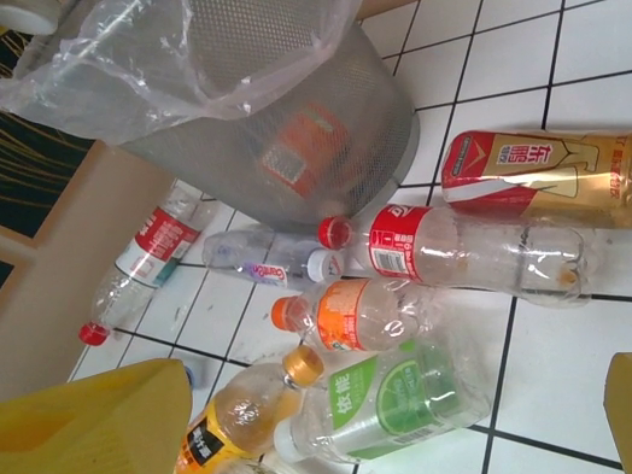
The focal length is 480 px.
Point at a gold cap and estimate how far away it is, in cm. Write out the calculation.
Position in the image: (304, 366)
Edges: (289, 376), (318, 356)
Apparent size = √((318 - 289)² + (376 - 356)²) = 35 px
True size ≈ 2.7 cm
Depth = focal length · true size / apparent size = 480 · 2.7 / 35 = 37.0 cm
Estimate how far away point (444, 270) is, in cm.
35.6
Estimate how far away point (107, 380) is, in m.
0.079
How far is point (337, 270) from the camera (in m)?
0.441
